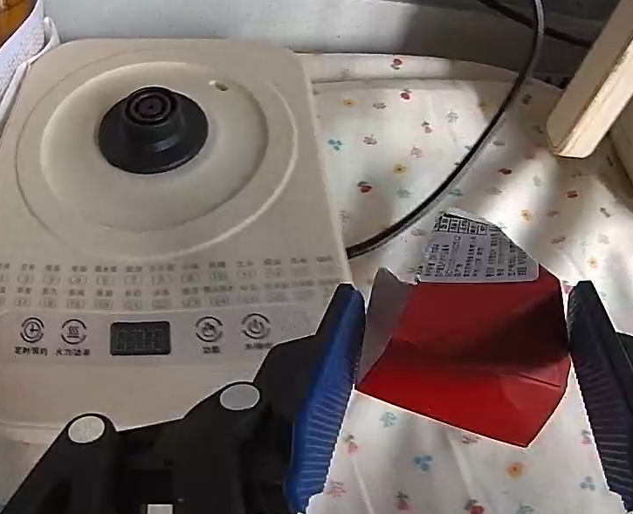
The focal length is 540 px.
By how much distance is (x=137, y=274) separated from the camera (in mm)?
211

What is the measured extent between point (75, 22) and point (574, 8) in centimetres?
37.1

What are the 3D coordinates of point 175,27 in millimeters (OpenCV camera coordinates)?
(-101, -144, 326)

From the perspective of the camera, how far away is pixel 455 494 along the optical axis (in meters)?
0.195

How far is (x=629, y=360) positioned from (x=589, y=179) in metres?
0.255

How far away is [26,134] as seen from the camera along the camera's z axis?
24.3 centimetres

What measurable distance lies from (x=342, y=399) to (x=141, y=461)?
0.136 ft

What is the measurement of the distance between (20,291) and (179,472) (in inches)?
6.35

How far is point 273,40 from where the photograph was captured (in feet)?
1.120

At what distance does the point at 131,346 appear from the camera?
19.3 cm

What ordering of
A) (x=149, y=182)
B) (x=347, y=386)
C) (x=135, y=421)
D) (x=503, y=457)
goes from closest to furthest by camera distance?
(x=347, y=386) → (x=135, y=421) → (x=503, y=457) → (x=149, y=182)

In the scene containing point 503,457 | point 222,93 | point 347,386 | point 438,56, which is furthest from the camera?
point 438,56

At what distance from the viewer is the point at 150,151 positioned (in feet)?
0.795

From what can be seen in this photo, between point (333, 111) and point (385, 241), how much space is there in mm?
90

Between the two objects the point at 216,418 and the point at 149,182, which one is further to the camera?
the point at 149,182

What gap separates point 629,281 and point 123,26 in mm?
350

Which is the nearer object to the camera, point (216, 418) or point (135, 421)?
point (216, 418)

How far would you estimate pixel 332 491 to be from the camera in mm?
191

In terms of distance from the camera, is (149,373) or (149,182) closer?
(149,373)

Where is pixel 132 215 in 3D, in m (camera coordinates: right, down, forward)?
(-0.082, -0.015, 0.226)

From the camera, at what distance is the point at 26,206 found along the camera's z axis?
221 millimetres

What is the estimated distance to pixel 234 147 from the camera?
0.838ft

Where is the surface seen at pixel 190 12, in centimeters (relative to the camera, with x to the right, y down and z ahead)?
(-9.0, -15.3, 32.3)
